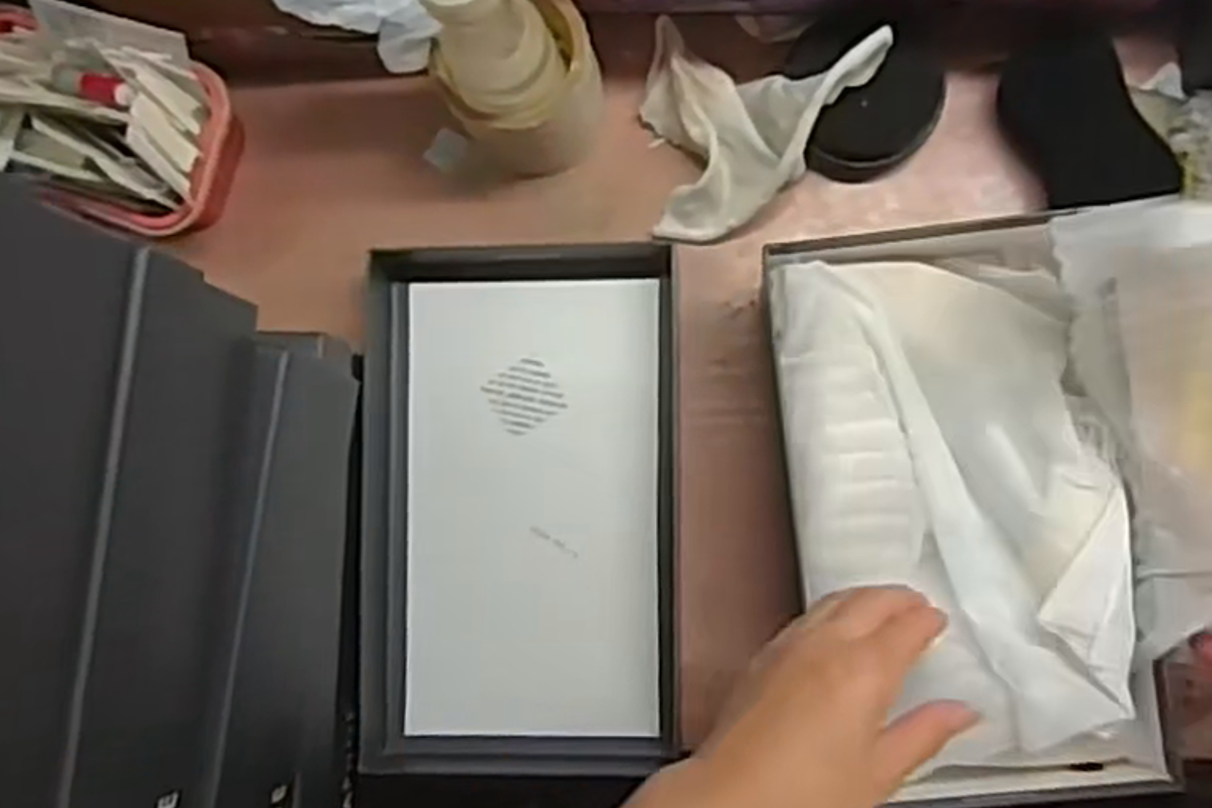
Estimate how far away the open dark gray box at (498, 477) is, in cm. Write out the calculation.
Edge pixels: (518, 249), (518, 776)
Real span ≈ 31.2 cm
Span in the image = 776 - 249 = 527 px
Focal length ≈ 1080 px
Depth = focal length · real span / span in the image = 1080 · 31.2 / 527 = 63.9 cm
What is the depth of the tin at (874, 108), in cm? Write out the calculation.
Edge pixels: (857, 14), (857, 183)
Real span ≈ 9.5 cm
Span in the image = 183 - 14 = 169 px
Depth = focal length · real span / span in the image = 1080 · 9.5 / 169 = 60.7 cm
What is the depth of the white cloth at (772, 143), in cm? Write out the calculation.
Edge pixels: (652, 60), (885, 58)
Real span ≈ 13.5 cm
Span in the image = √((885 - 652)² + (60 - 58)²) = 233 px
Depth = focal length · real span / span in the image = 1080 · 13.5 / 233 = 62.6 cm
